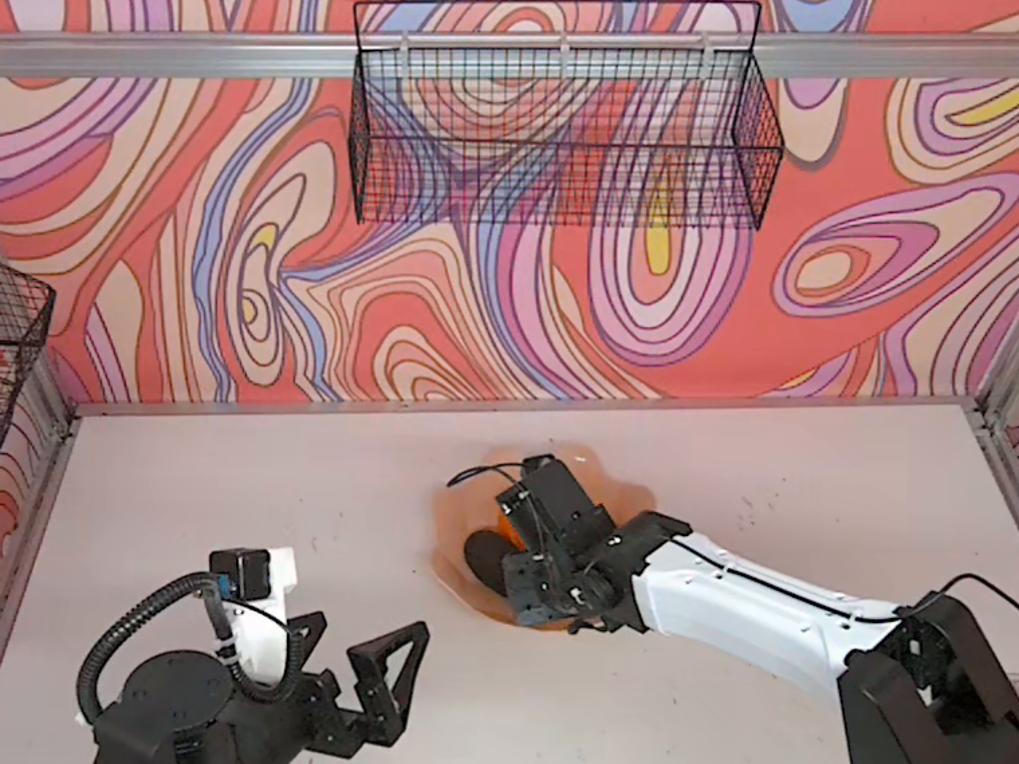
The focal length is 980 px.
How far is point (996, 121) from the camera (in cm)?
101.3
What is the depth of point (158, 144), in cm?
101.3
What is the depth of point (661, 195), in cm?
106.2
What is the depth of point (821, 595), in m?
0.60
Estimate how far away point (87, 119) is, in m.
0.99
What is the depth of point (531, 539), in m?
0.78
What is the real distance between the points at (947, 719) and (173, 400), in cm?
100.8
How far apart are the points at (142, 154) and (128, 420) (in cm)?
36.7
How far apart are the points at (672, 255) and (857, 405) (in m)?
0.35
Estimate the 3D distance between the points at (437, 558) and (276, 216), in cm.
41.6
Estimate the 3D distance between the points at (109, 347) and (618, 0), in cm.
71.2
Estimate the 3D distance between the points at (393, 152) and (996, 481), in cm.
80.5
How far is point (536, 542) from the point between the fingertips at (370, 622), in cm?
15.1
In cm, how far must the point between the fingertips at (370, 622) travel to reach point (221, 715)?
19.9
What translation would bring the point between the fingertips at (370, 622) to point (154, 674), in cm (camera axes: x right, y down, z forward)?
-9.6, 0.6, -18.1
